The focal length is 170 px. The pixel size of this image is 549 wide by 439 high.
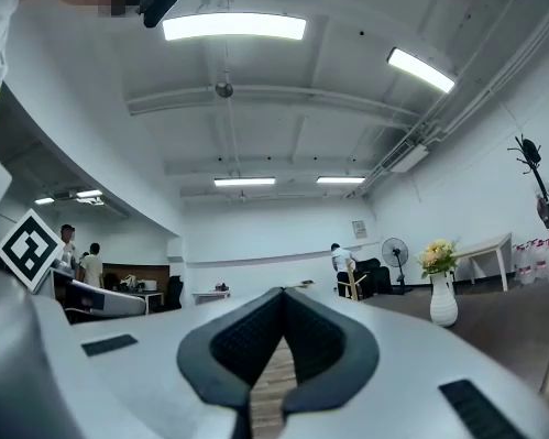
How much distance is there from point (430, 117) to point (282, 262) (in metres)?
4.499

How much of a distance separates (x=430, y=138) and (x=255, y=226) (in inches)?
172.31

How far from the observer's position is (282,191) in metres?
4.269

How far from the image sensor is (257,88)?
1.869m

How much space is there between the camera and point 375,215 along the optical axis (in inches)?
181.51

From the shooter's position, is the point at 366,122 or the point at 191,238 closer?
the point at 366,122

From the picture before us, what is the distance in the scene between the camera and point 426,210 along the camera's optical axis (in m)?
2.858

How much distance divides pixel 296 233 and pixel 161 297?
3.786 metres

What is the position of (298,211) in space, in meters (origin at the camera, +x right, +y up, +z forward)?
(0.672, 0.208, 4.580)

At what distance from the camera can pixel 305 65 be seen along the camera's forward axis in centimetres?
169.2

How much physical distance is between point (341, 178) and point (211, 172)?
9.077 ft

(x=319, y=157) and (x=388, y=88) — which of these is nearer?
(x=388, y=88)

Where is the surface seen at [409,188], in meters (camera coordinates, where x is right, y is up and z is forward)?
(3.283, 0.701, 3.266)

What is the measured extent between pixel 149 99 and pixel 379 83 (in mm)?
3578

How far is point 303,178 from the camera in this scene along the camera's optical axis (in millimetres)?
4093

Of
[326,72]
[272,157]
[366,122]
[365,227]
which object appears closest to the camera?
[326,72]

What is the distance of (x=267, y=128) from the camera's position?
2699mm

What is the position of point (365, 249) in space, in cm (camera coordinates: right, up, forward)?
(261.7, -89.5, 438.6)

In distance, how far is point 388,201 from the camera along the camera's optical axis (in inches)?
158.08

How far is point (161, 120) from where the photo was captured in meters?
2.197

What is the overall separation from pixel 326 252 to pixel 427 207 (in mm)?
2726

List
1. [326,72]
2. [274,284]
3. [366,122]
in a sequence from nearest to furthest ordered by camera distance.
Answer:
[326,72] < [366,122] < [274,284]
